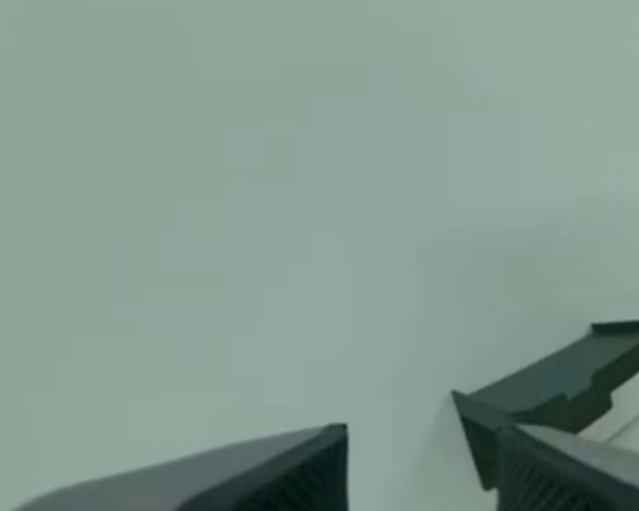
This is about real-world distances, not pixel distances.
- dist the point at <335, 396> to the point at <181, 142>: 9.2 inches.
- camera depth of the point at <331, 177>: 10.4 inches.
- the point at <498, 132> distance from lens: 11.2 inches.
